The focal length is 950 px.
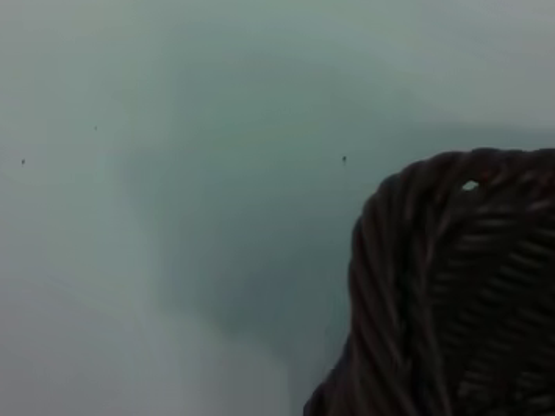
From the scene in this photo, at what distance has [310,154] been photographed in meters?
0.335

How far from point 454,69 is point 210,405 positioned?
174 millimetres

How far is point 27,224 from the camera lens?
283 millimetres

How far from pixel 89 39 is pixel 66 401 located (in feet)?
0.411

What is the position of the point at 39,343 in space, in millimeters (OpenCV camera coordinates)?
(-67, 38, 269)

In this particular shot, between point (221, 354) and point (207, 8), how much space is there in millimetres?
131

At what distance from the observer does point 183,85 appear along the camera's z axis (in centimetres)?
32.7

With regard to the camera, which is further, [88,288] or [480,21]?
[480,21]

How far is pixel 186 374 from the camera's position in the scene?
282 mm

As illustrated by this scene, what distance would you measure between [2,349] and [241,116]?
0.383 feet

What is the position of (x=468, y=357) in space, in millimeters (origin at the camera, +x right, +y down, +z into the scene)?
(60, 47, 314)

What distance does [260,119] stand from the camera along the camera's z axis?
13.12 inches

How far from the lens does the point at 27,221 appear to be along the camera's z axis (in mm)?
283

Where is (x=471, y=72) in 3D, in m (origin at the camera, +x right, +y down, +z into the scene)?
(0.076, -0.054, 0.382)

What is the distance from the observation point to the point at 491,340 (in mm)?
312

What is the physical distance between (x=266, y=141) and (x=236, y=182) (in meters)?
0.021

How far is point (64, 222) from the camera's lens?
0.288 m

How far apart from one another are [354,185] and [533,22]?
128mm

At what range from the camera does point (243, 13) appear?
0.352 m

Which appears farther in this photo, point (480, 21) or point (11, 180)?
point (480, 21)
